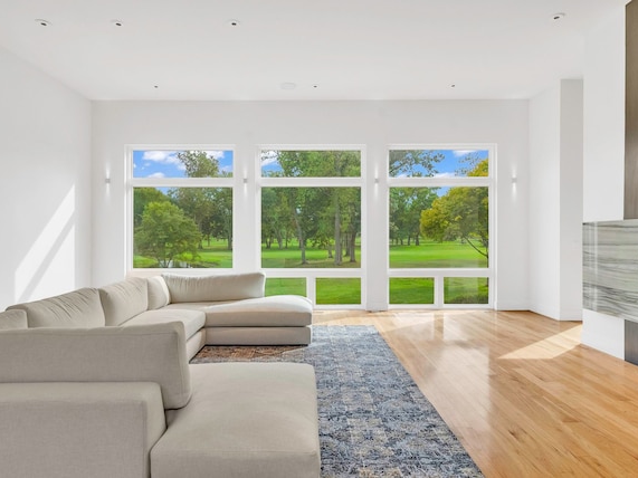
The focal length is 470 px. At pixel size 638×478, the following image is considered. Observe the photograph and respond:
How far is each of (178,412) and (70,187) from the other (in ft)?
18.6

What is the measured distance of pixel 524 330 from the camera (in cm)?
577

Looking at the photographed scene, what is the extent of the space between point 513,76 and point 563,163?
4.49ft

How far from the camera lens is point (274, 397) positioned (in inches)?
81.1

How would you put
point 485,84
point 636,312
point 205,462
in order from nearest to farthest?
point 205,462, point 636,312, point 485,84

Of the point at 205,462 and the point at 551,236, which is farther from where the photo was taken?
the point at 551,236

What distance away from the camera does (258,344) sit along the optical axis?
187 inches

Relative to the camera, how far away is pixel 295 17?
14.7 feet

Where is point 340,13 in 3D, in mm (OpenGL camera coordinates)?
(200, 2129, -4410)

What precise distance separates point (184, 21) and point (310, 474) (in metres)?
4.36

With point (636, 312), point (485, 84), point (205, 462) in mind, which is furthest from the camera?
point (485, 84)

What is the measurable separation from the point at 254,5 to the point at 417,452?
3.87 metres

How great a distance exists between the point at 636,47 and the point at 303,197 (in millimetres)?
4541

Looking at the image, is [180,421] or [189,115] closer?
[180,421]

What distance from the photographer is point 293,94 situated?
685 centimetres

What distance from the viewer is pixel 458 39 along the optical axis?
198 inches

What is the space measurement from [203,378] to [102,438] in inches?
29.9

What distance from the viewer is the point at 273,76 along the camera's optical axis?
20.0ft

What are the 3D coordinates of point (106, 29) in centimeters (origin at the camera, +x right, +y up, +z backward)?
(-216, 213, -471)

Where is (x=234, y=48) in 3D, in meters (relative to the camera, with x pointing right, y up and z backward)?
(-0.95, 2.13, -5.19)

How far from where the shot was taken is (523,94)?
700cm

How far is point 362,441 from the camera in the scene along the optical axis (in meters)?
2.60
